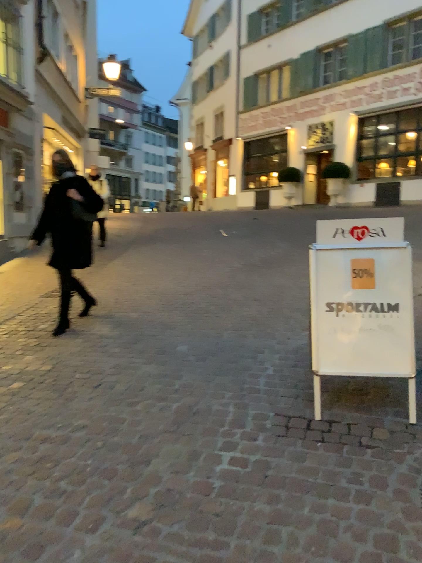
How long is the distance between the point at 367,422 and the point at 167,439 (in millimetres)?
1075

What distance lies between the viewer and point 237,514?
6.06 ft

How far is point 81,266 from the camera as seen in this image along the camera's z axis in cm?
443

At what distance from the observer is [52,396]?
9.88ft

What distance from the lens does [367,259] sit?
262cm

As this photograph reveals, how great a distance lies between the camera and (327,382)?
9.41 feet

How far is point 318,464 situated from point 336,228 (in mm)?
1282

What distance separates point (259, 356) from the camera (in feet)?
11.4

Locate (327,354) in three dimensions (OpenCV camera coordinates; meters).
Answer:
(0.66, 0.44, 2.61)

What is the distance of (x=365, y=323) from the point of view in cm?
258

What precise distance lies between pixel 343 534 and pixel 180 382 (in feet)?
5.10

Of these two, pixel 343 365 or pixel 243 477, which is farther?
pixel 343 365

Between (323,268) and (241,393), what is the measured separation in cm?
93

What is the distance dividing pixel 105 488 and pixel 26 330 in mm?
2821

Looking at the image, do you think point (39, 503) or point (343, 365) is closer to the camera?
point (39, 503)

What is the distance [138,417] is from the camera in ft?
8.77

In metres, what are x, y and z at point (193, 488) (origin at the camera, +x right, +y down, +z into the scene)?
(-0.07, 0.93, 2.02)

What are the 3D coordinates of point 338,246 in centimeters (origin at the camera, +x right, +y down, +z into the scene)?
(74, -17, 267)

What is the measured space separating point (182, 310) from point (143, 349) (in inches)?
44.2

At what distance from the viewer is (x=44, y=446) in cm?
242
